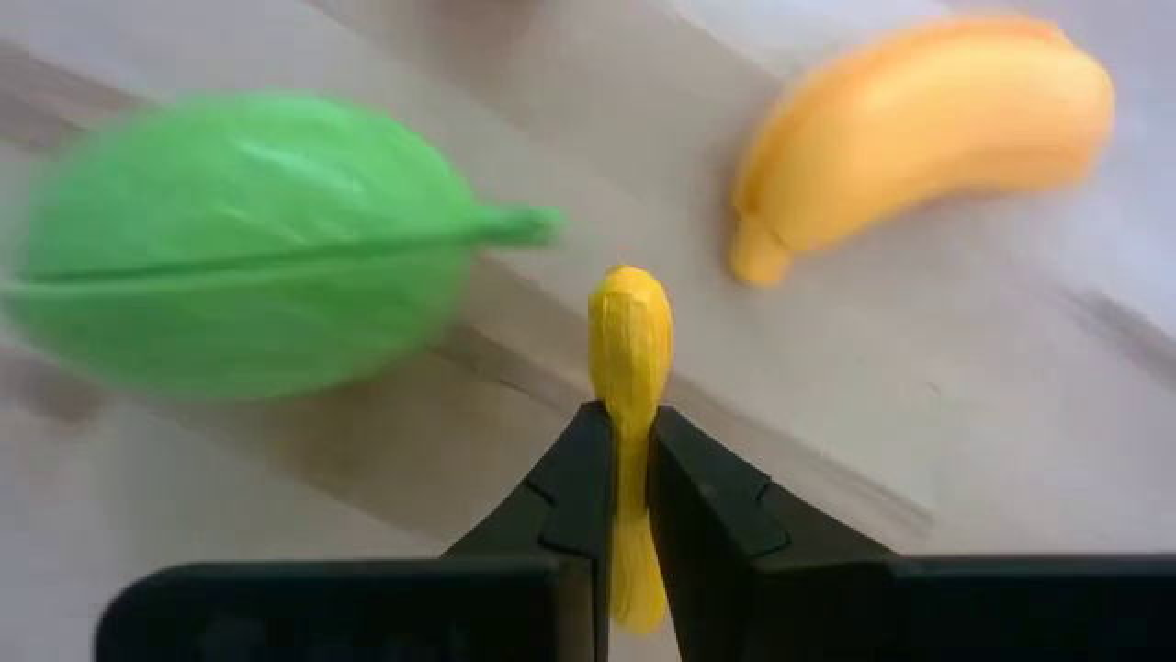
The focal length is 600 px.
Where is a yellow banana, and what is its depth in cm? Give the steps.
Pixel: (969, 107)
Endpoints: (736, 192), (1103, 68)
Apparent size = sqrt((1103 - 736)^2 + (192 - 68)^2) = 387 px
Real size ≈ 8.4 cm
Distance from the camera = focal length * real size / apparent size = 600 * 8.4 / 387 = 13.0 cm
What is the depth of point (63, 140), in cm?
11.9
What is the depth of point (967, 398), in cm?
15.7
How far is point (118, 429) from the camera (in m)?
0.119
